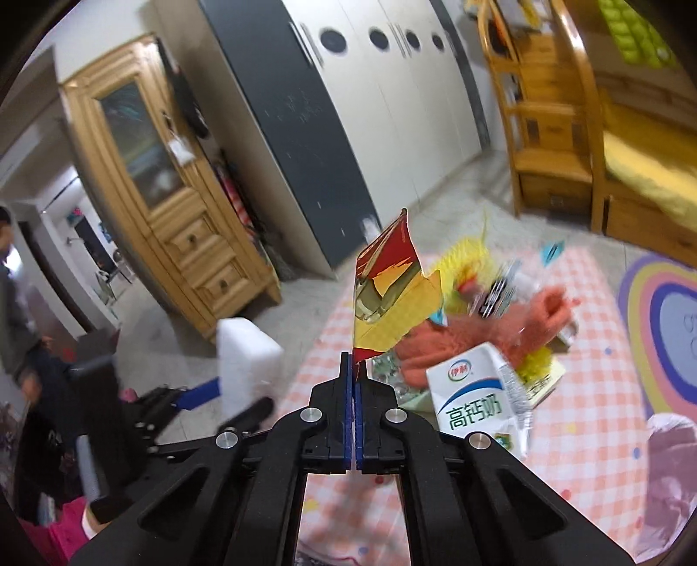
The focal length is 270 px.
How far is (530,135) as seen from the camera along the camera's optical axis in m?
1.04

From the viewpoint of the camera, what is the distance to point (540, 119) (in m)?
0.93

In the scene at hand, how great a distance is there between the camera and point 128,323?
2324 mm

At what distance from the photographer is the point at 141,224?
2.583ft

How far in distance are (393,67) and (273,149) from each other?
966mm

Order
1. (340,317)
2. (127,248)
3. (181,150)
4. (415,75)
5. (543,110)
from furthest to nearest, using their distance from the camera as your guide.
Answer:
(127,248) → (415,75) → (543,110) → (181,150) → (340,317)

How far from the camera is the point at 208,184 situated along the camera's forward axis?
0.94 m

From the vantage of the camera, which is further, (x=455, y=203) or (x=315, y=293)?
(x=455, y=203)

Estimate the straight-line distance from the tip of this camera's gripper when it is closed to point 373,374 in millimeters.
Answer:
202

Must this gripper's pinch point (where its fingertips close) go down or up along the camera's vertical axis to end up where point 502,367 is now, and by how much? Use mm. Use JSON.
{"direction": "down", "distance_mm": 21}

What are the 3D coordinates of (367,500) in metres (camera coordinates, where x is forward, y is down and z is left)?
(0.211, 0.203, -0.015)

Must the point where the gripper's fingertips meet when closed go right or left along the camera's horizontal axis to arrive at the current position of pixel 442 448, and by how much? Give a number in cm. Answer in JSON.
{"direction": "right", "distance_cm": 2.4}

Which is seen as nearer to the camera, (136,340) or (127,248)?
(127,248)

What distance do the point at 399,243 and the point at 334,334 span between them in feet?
1.05

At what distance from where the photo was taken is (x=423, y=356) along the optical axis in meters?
0.27

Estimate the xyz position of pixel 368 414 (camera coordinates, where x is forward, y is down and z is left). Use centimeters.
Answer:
(8.4, 3.9, -0.6)

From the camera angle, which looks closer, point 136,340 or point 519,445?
point 519,445

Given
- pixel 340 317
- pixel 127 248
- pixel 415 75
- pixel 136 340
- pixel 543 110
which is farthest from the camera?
pixel 136 340

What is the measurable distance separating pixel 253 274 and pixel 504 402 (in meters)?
1.19

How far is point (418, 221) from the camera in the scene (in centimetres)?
149.4

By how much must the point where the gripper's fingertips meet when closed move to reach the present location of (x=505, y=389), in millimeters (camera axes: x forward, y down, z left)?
(51, 38, -121)

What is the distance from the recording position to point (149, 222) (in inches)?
31.87

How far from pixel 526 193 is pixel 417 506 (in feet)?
5.07

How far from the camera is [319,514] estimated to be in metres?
0.21

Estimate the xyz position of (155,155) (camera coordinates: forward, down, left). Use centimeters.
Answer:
(75.4, -57.1, 79.3)

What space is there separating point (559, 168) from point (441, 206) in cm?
79.7

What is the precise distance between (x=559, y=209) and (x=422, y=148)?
911mm
